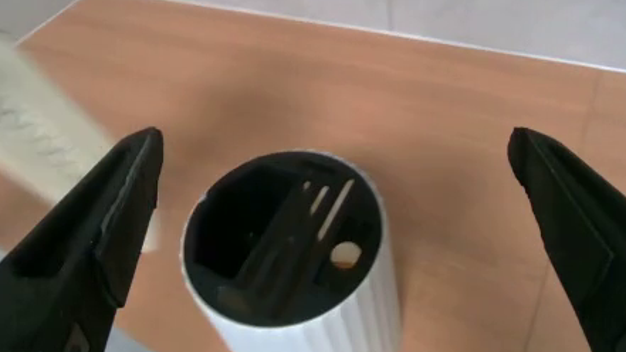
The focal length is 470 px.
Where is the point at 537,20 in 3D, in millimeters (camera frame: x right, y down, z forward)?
(302, -210, 614)

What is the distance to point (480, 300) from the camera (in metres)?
0.48

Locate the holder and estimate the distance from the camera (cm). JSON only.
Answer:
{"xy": [294, 268], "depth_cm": 32.4}

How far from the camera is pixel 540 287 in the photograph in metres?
0.48

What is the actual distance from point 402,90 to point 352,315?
46.7 cm

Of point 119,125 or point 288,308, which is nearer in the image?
point 288,308

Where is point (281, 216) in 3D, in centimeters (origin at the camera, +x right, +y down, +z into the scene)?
(-2.4, 3.0, 35.0)

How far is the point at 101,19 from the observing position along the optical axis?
1008 mm

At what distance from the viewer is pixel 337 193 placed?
13.62 inches

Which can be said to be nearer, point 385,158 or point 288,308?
point 288,308

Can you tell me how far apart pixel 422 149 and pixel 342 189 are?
12.35 inches

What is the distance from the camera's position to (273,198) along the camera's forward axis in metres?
0.37

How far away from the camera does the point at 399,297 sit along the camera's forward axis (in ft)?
1.64

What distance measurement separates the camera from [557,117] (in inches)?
24.14

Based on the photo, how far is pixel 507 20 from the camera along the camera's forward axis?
0.63 meters

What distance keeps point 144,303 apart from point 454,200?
394mm

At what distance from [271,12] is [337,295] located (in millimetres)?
678
